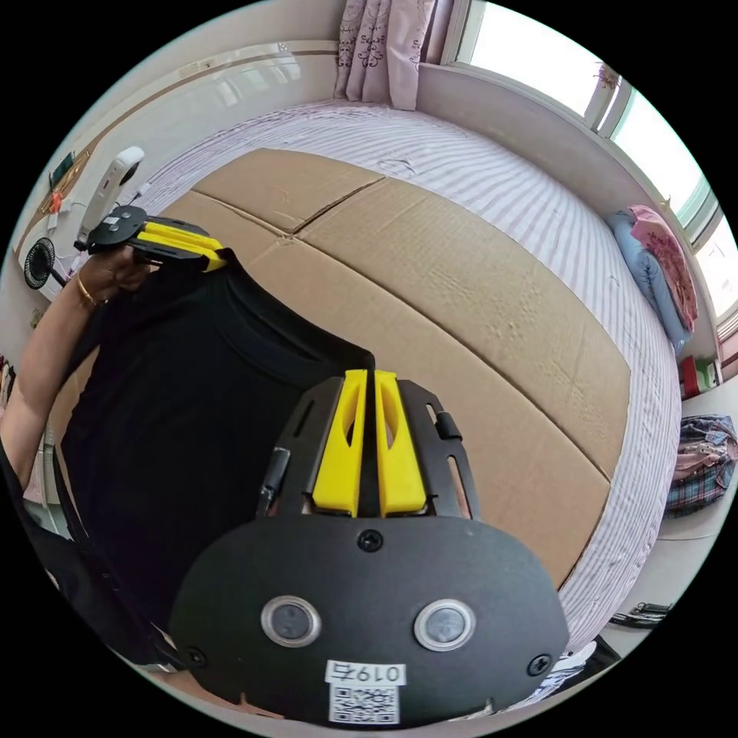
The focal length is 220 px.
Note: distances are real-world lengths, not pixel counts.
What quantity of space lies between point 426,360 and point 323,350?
0.122 m

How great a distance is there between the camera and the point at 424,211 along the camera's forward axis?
1.092 feet

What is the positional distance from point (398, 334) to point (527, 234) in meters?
0.469

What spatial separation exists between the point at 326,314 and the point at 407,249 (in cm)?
16.9

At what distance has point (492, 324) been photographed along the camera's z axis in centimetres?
27.2

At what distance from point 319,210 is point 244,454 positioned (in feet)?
1.335

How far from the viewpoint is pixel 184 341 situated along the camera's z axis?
23.2cm

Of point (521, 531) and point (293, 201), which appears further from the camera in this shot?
point (293, 201)

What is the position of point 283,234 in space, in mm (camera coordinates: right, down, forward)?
(-147, -233, 302)

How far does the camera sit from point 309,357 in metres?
0.240

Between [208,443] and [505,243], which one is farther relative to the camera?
[505,243]

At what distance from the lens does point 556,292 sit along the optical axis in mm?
303

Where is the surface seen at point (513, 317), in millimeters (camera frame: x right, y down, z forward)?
(217, -86, 279)

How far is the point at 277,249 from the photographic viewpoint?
0.959 feet

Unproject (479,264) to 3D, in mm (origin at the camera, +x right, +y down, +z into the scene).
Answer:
(179, -180, 302)

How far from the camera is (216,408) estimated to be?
214 millimetres

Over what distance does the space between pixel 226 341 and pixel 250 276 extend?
11.2 centimetres

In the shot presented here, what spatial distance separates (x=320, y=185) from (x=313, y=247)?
211 mm

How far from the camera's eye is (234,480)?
0.638 ft

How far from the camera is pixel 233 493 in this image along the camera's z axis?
7.51 inches

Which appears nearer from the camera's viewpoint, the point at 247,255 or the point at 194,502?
the point at 194,502
